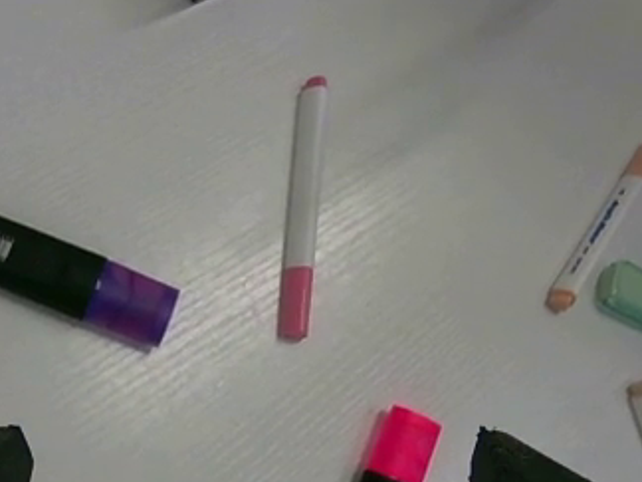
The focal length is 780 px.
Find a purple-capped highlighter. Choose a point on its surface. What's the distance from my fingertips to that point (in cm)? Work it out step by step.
Where the fingertips would meet: at (241, 450), depth ≈ 14.9 cm
Purple-capped highlighter: at (42, 268), depth ≈ 29.6 cm
Forward = object depth − fingertip depth = 29.6 − 14.9 = 14.7 cm
Right of the fingertips ≈ -8.3 cm
Down from the fingertips ≈ -5.1 cm
Distance = √(forward² + right² + down²) = √(14.7² + (-8.3)² + (-5.1)²) = 17.6 cm
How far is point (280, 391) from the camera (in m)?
0.338
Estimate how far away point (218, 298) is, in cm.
33.4
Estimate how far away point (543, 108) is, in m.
0.412
